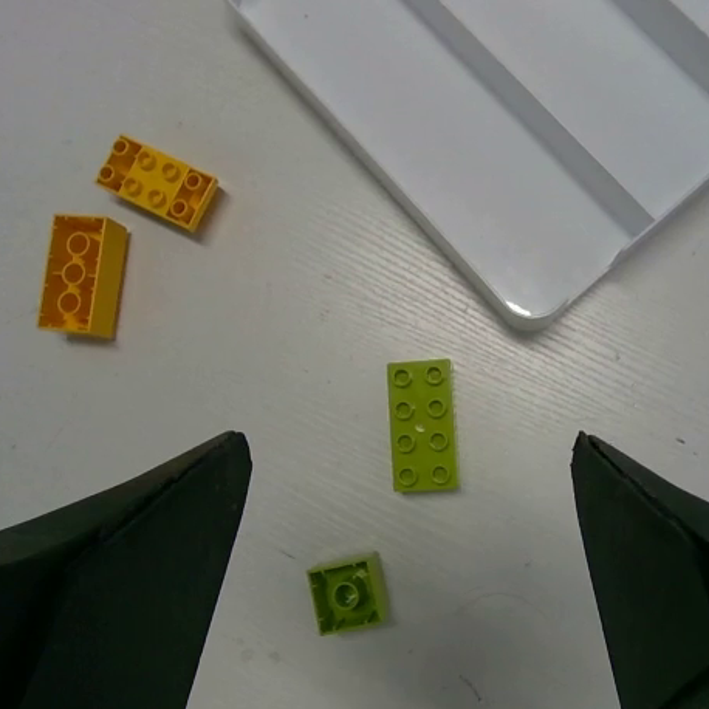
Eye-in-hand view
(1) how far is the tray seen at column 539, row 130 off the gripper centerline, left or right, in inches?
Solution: 2.4 to the right
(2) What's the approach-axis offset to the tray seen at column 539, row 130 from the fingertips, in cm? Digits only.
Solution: 22.5
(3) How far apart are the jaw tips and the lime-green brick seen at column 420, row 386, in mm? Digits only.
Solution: 151
